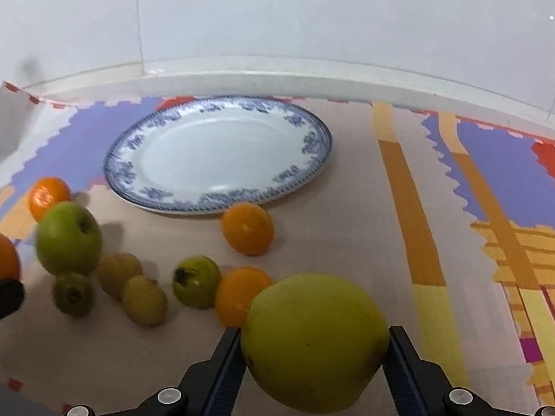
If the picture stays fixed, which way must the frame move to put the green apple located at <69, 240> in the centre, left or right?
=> Left.
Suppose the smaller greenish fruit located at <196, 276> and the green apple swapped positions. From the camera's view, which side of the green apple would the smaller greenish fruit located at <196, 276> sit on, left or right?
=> Left.
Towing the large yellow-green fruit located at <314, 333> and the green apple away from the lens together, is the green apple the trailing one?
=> No.
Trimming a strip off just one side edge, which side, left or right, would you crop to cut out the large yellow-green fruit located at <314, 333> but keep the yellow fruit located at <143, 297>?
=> Right.
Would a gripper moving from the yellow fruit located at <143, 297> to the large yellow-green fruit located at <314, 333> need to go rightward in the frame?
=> Yes.
